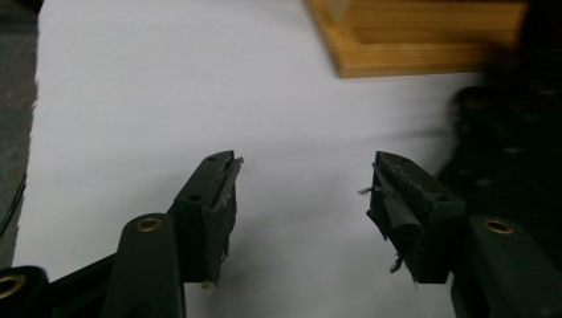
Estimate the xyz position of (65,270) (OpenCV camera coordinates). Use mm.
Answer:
(-76, 40, 101)

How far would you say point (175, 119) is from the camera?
0.140 metres

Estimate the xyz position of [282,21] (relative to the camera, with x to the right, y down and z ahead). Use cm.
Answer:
(0.2, -9.4, 19.6)

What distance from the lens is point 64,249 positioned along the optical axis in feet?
0.341

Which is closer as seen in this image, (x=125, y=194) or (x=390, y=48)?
(x=125, y=194)

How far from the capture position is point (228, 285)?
10.9cm

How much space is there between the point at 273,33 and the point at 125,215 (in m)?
0.140

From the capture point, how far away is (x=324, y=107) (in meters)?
0.162

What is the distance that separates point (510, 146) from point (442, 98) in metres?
0.052

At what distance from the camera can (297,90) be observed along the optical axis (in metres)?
0.165

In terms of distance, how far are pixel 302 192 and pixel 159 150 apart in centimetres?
6.9

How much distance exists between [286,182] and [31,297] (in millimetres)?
98

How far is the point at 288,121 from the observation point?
0.153 metres

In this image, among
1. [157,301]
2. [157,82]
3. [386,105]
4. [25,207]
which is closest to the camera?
[157,301]

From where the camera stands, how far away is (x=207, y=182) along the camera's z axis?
0.260 feet

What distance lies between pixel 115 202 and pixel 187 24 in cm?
11.7

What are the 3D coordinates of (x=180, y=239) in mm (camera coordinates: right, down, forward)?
(-24, 20, 71)

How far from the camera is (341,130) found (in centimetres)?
15.6

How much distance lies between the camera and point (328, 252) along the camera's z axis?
0.401ft

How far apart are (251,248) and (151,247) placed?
61mm

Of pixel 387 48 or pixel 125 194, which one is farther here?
pixel 387 48

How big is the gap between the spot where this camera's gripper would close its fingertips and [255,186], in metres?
0.029

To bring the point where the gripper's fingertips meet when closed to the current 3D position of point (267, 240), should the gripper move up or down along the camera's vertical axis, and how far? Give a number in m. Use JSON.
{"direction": "down", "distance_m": 0.028}

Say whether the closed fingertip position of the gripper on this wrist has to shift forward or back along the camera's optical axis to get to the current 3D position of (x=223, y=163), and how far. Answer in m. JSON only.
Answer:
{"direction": "back", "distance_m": 0.023}

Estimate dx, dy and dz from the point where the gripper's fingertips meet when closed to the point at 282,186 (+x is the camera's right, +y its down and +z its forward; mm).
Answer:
(-9, 6, 22)

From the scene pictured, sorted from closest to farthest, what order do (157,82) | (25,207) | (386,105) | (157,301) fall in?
(157,301) < (25,207) < (157,82) < (386,105)
